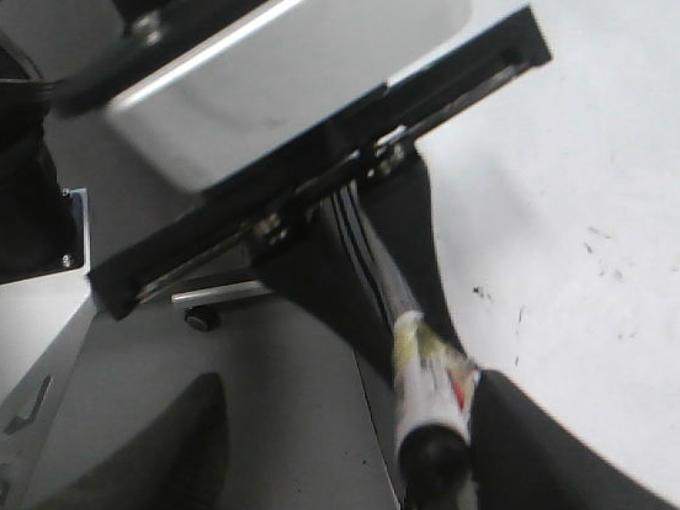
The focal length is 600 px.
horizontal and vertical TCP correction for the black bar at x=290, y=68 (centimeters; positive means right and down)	[-1.2, -6.4]
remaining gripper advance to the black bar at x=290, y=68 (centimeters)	1.2
